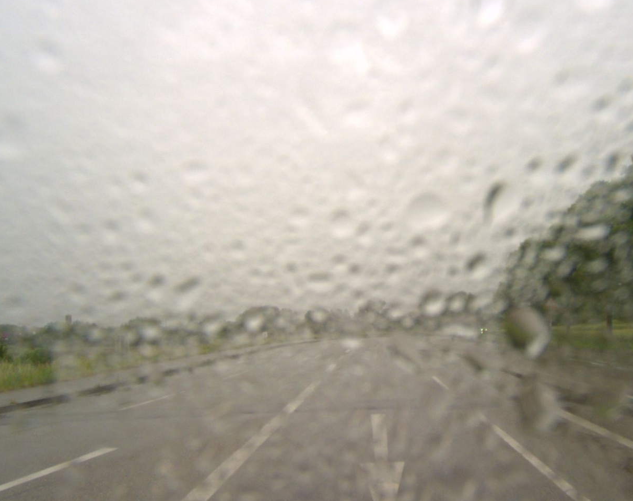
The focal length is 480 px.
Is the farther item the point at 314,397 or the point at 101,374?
the point at 101,374

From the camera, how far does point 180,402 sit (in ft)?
38.2

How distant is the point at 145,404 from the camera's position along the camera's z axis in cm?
1185

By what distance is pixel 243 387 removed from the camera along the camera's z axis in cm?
1394

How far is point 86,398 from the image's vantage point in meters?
13.8

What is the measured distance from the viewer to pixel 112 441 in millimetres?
7759

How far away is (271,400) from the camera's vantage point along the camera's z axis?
35.8ft

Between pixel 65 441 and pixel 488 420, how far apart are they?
714cm

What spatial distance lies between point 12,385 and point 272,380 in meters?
7.67

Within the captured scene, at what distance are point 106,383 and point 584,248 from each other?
2628 centimetres

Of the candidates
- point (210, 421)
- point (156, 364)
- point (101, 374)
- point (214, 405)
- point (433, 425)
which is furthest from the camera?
point (156, 364)

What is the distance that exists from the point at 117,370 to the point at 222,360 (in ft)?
23.2

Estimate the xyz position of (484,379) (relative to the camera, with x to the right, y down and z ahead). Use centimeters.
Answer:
(490, 369, 1293)

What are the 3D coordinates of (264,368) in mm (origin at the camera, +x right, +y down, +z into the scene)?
(-2195, 5087, 20136)

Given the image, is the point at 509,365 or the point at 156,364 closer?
the point at 509,365

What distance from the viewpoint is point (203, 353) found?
29.2m

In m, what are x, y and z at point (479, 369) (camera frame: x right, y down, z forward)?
(5.72, 4.11, 15.67)

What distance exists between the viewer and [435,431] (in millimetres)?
6830

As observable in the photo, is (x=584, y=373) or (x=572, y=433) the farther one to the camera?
(x=584, y=373)

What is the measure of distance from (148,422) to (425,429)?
5.42 m

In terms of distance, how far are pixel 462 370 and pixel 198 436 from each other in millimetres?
10611

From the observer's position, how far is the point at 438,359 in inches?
814

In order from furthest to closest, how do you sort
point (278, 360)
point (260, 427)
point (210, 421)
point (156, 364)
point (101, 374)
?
point (278, 360), point (156, 364), point (101, 374), point (210, 421), point (260, 427)
